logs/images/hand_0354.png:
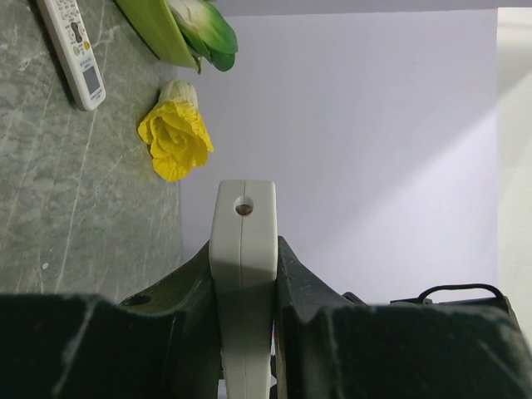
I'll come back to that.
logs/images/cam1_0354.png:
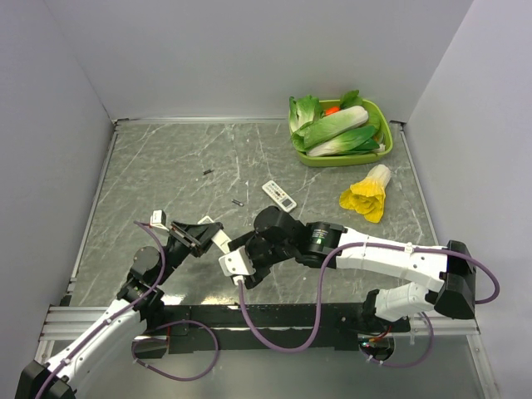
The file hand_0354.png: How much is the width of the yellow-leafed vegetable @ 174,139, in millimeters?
approx. 105 millimeters
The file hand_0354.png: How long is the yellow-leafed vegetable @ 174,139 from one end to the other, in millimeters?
approx. 152 millimeters
